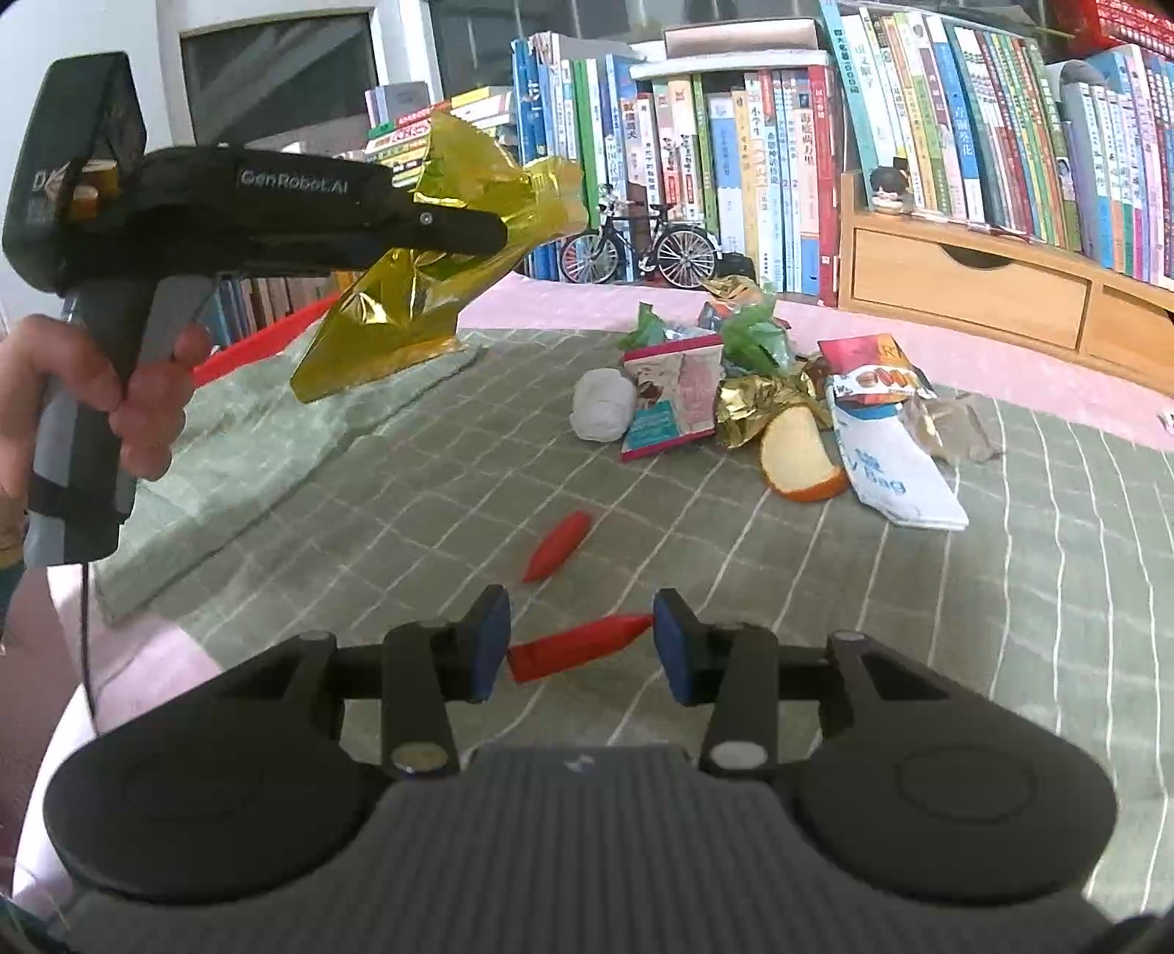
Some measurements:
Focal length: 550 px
Determine whether the white wad is narrower than 6 centimetres. Write 1 for yes and 0 for no. 1
So how far away from us is the pink-and-teal carton in this picture? I need it in centimeters. 26.9 centimetres
how far away is the bread slice from the camera in this shot
I need it in centimeters. 23.4 centimetres
So how far away from us is the white printed bag in this picture? I need it in centimeters. 22.5 centimetres
